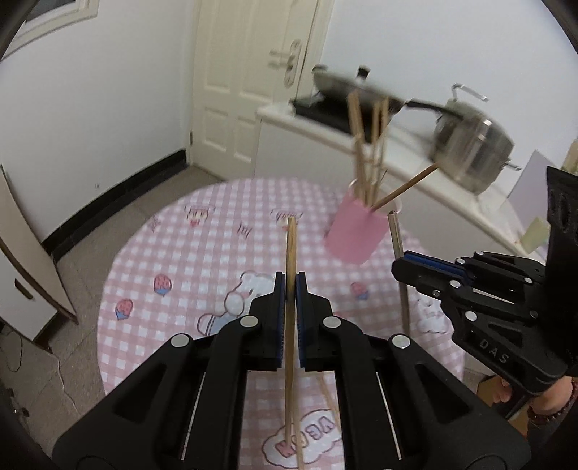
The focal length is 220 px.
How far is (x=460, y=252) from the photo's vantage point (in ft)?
1.612

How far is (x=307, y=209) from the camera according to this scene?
1.342ft

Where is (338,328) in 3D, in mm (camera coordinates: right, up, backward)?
(17, -38, -74)

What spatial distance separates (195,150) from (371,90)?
1.436 m

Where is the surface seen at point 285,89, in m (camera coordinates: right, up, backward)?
(-0.031, 0.661, -0.971)

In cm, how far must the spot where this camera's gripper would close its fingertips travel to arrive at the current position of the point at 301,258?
19.8

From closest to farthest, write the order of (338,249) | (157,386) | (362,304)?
(157,386), (362,304), (338,249)

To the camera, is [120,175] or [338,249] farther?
[120,175]

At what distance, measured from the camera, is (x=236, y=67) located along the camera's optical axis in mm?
1010

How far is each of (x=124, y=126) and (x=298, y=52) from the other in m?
1.127

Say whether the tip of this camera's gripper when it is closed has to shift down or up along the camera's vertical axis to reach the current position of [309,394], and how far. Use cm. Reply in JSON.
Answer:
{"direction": "down", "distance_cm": 15.2}

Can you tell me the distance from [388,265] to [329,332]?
31.3 cm

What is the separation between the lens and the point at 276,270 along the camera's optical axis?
304 millimetres

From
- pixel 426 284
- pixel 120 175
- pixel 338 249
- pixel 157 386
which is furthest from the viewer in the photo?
pixel 120 175

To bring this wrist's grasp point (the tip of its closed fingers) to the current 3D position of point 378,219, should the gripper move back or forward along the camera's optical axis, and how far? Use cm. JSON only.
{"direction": "forward", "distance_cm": 13.4}

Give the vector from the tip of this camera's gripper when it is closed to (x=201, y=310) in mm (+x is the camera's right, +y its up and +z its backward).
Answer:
(-109, -70, -110)

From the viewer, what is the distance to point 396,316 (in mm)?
277

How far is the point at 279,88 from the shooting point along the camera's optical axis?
3.215ft

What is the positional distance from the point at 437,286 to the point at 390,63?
0.946m

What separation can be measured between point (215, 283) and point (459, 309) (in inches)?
10.40

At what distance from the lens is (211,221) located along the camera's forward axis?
34.6cm

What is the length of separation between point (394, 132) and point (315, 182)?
0.414 m

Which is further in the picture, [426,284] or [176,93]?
[176,93]

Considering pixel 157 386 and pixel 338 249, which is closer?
pixel 157 386

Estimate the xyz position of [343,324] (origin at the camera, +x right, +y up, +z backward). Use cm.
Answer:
(1.9, -3.8, -7.6)

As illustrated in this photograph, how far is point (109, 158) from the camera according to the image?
104.1cm

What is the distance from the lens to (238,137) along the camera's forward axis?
130.0 cm
